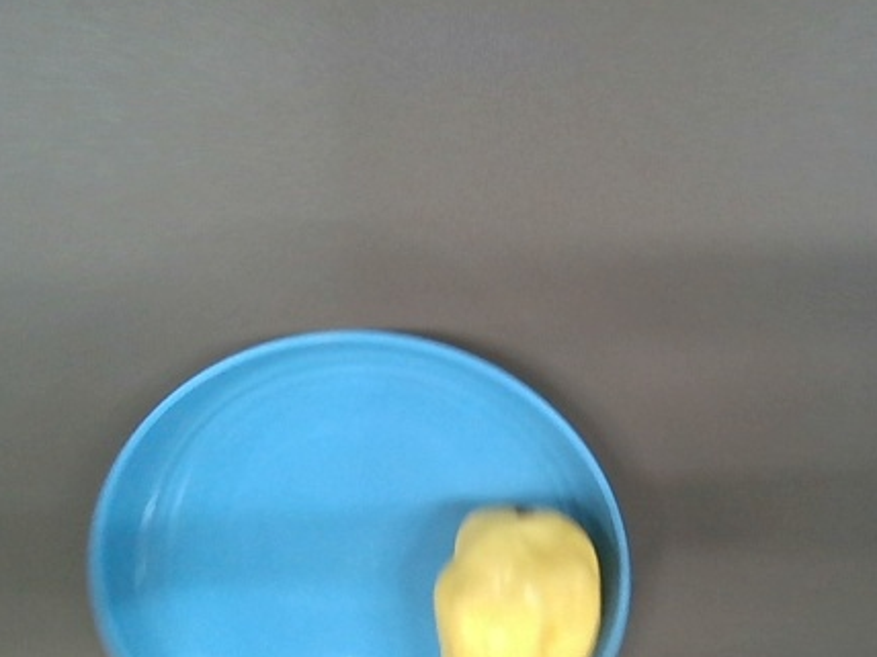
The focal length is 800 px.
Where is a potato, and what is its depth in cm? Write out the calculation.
Pixel: (517, 623)
Edge pixels: (437, 627), (601, 627)
Size in pixels = 601 - 437 = 164 px
Physical size ≈ 6.0 cm
Depth = focal length * physical size / size in pixels = 800 * 6.0 / 164 = 29.3 cm
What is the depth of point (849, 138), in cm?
27.7
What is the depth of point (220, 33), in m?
0.259
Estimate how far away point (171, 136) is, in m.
0.268
